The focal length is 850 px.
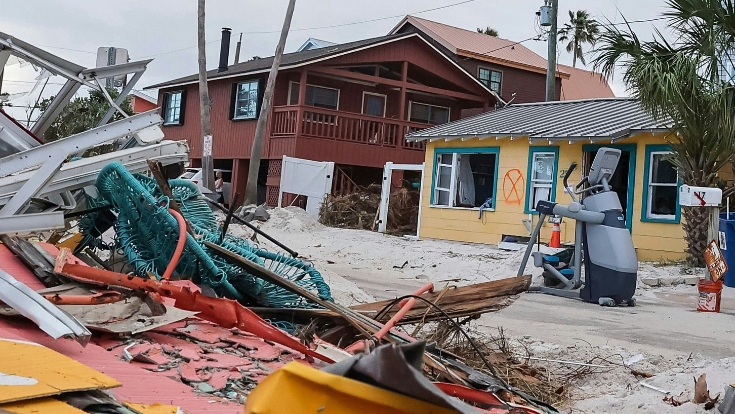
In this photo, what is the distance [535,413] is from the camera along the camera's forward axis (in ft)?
13.9

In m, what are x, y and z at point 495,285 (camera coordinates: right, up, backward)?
(0.92, -0.55, -5.88)

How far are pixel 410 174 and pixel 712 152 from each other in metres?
17.5

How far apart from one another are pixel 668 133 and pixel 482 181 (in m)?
7.93

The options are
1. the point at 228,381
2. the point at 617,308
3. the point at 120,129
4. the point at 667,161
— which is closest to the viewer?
the point at 228,381

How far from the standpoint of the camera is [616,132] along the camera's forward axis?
18348 millimetres

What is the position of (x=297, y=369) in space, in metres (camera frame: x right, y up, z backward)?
(-0.13, -0.33, -1.74)

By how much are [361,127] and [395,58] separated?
3060mm

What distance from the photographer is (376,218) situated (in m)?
26.8

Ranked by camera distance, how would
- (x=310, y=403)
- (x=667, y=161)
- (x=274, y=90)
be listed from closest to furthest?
(x=310, y=403)
(x=667, y=161)
(x=274, y=90)

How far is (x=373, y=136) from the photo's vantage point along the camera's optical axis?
102 ft

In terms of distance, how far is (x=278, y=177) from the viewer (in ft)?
102

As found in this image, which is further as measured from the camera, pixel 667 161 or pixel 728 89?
pixel 667 161

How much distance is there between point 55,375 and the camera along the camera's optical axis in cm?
308

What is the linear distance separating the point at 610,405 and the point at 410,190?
2167cm

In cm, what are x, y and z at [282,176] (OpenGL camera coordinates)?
(-261, 94, -2898)

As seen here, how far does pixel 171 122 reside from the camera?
38.9 m

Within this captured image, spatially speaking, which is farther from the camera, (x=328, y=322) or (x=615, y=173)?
(x=615, y=173)

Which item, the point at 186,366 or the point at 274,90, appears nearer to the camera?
the point at 186,366

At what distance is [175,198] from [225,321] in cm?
177

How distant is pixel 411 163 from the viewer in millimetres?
31499

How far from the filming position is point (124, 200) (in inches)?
216

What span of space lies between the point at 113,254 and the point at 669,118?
40.0 ft
